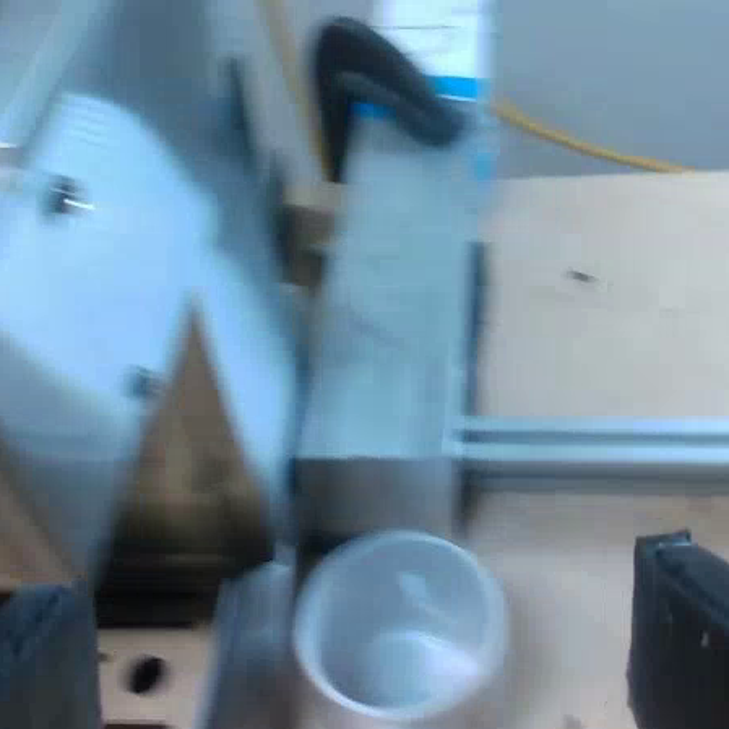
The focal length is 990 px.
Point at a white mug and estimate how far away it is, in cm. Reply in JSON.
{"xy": [398, 629], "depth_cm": 44.4}
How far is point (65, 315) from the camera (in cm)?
24.6
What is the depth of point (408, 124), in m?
0.601
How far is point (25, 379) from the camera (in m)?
0.227
